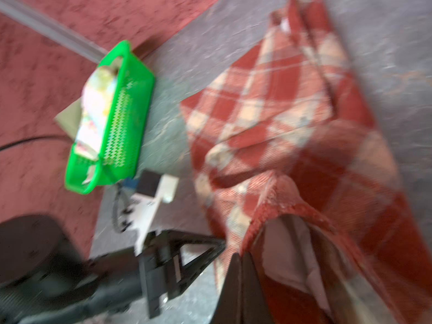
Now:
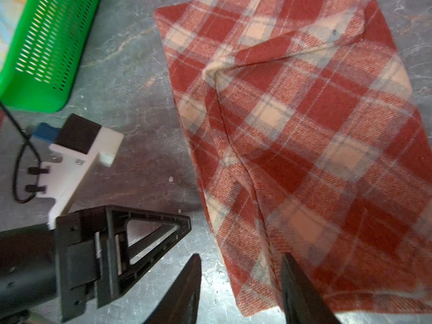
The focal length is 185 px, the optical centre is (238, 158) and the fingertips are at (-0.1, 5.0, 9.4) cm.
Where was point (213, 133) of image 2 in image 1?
[219, 208]
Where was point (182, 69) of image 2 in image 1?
[198, 149]
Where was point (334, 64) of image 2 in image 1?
[312, 144]
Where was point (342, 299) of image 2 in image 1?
out of view
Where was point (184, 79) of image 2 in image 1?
[199, 158]
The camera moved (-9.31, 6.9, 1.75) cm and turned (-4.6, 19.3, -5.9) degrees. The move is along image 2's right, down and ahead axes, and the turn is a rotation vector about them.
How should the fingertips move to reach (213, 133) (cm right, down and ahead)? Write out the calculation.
Same point in image 1: (219, 208)
Lens distortion: small
Without the rotation = (219, 208) rotated by (4.6, -19.3, 5.9) degrees = (147, 191)
Shift in x = 147 − 213 = -66 px
Pixels from centre = 147 − 238 = -91 px
Depth = (focal length × move right − pixels from centre × move ahead) / shift = (185 × (-9.31) − (-91) × 1.75) / (-66) = (-1722.35 − (-159.25)) / (-66) = -1563.1 / (-66) = 23.7 cm
Right of the camera ≈ -3.2 cm
Down from the camera ≈ -2.9 cm
Offset = (right, down, depth) − fingertips = (-3.2, -2.9, 23.7) − (-0.1, 5.0, 9.4) = (-3.1, -7.9, 14.3) cm
Is that point where the fingertips would close? no
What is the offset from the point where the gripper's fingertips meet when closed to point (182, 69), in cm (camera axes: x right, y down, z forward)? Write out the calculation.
Same point in image 1: (198, 149)
Lens distortion: small
Without the rotation = (198, 149) rotated by (4.6, -19.3, 5.9) degrees = (126, 123)
Shift in x = 126 − 182 = -56 px
Pixels from centre = 126 − 238 = -112 px
Depth = (focal length × move right − pixels from centre × move ahead) / shift = (185 × (-9.31) − (-112) × 1.75) / (-56) = (-1722.35 − (-196)) / (-56) = -1526.35 / (-56) = 27.3 cm
Right of the camera ≈ -8.4 cm
Down from the camera ≈ -12.4 cm
Offset = (right, down, depth) − fingertips = (-8.4, -12.4, 27.3) − (-0.1, 5.0, 9.4) = (-8.3, -17.4, 17.9) cm
Is that point where the fingertips would close? no
